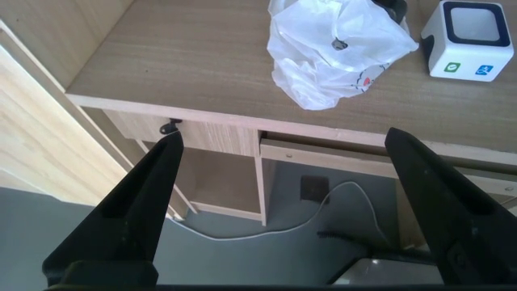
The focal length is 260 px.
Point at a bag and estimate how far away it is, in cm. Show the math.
Location: (331, 48)
Edges: (270, 55), (405, 55)
Apparent size = 405 − 270 = 135 px
True size ≈ 18.1 cm
Depth = focal length × true size ÷ apparent size = 260 × 18.1 ÷ 135 = 34.9 cm
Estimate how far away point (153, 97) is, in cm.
41.4
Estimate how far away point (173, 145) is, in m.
0.120
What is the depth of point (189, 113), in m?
0.408
